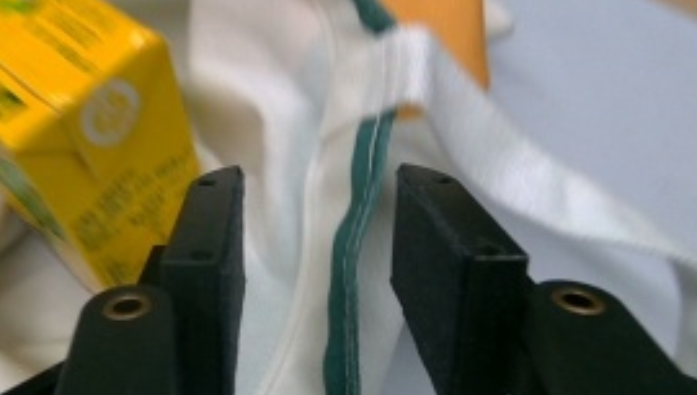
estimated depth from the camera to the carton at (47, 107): 99 millimeters
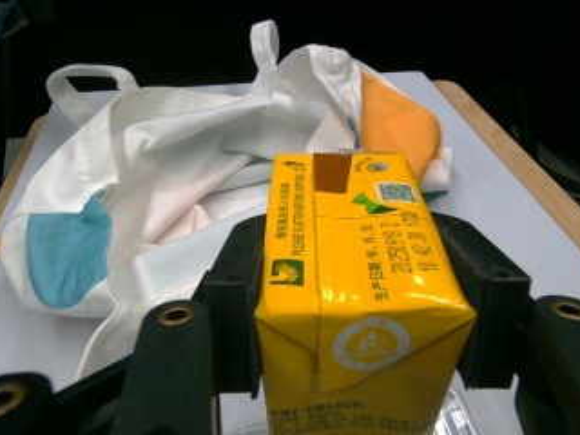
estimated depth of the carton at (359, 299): 63 millimeters
